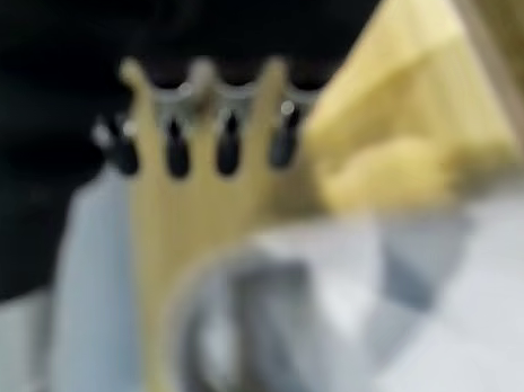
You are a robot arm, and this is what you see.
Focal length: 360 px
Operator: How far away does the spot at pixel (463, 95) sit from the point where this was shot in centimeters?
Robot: approx. 16.9 cm
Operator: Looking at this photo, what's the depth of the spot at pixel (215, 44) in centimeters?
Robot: approx. 7.0 cm
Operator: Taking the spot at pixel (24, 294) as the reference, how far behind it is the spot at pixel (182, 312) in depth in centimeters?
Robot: approx. 8.7 cm
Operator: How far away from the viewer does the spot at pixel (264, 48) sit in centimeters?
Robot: approx. 7.5 cm
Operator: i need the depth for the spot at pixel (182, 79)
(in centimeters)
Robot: approx. 10.7 cm
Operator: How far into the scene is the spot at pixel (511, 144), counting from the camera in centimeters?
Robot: approx. 15.4 cm
